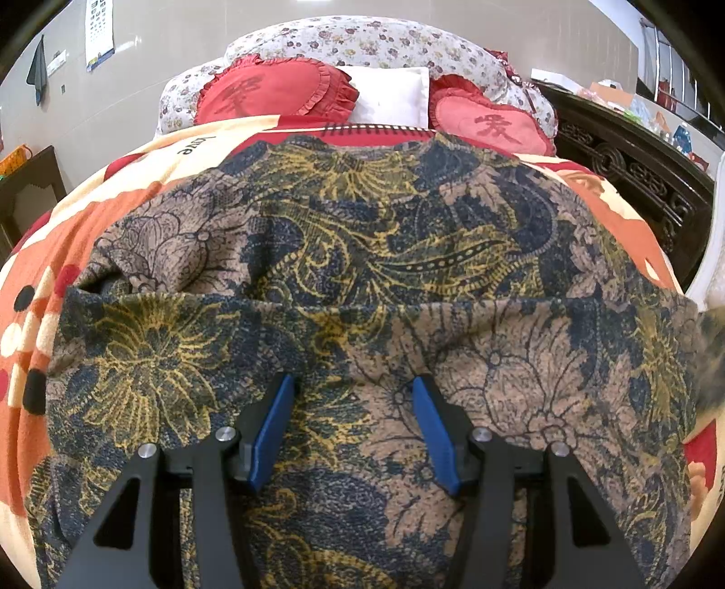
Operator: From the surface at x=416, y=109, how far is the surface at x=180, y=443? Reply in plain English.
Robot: Straight-line distance, the surface at x=416, y=109 to the surface at x=180, y=443: 0.742 metres.
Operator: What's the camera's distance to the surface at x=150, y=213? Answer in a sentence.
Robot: The distance from the camera to the surface at x=150, y=213 is 0.128 metres.
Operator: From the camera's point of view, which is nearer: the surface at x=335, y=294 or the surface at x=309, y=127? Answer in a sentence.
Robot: Between the surface at x=335, y=294 and the surface at x=309, y=127, the lens is nearest to the surface at x=335, y=294.
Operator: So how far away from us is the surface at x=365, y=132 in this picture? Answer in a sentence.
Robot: The depth of the surface at x=365, y=132 is 0.237 metres.
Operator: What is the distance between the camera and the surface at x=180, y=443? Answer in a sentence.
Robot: The range from the camera to the surface at x=180, y=443 is 0.089 metres.
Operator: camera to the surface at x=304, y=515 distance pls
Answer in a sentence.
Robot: Looking through the camera, the surface at x=304, y=515 is about 0.074 metres away.
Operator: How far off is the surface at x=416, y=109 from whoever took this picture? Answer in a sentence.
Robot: The surface at x=416, y=109 appears at a camera distance of 0.536 metres.
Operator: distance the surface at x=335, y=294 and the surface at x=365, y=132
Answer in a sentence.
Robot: The actual distance between the surface at x=335, y=294 and the surface at x=365, y=132 is close to 0.209 metres.
